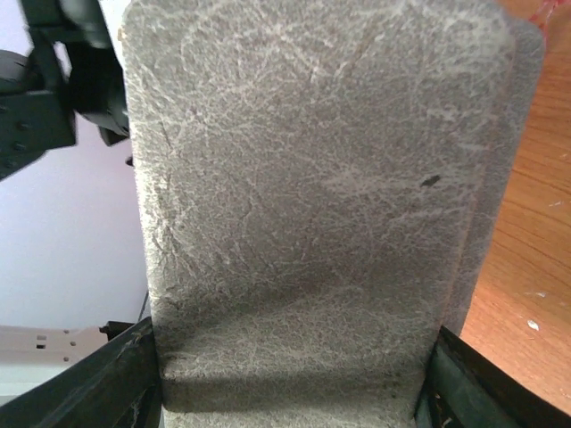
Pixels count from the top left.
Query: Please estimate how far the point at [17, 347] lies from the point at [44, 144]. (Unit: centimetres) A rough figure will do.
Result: ~24 centimetres
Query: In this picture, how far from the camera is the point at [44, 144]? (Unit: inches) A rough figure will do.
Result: ~8 inches
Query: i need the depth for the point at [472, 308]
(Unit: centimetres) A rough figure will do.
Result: ~23 centimetres
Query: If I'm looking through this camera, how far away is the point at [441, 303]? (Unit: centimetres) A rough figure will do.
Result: ~8 centimetres
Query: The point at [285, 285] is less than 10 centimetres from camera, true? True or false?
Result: true
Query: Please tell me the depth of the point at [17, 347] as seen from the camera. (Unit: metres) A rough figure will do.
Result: ~0.34 metres
